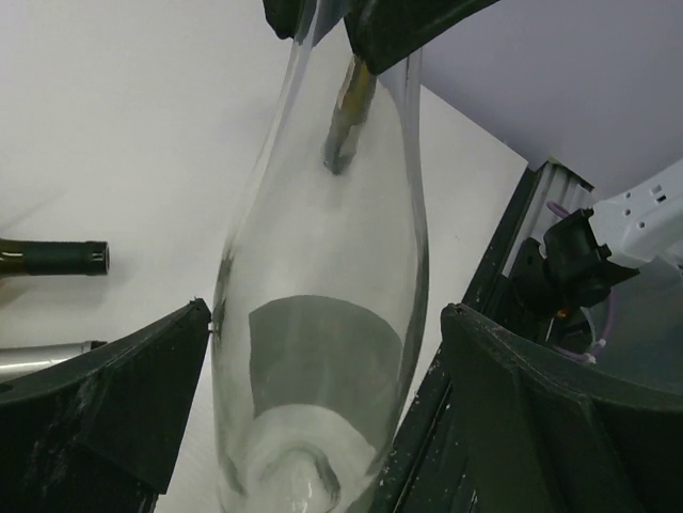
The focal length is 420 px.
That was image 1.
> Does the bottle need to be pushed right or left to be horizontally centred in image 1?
Right.
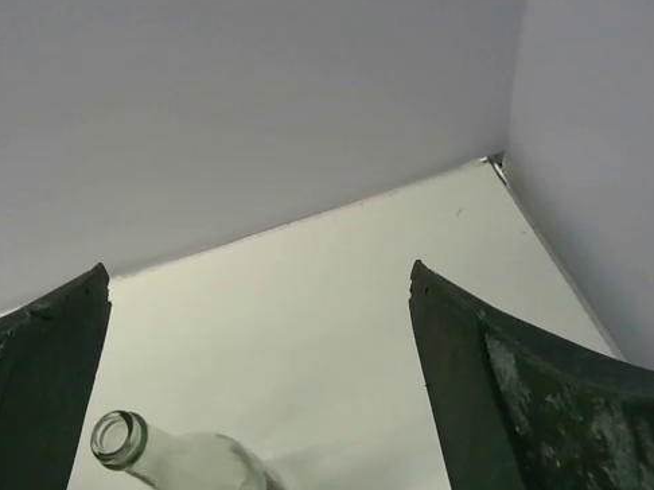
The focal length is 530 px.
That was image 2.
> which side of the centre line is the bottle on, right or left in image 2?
Left.
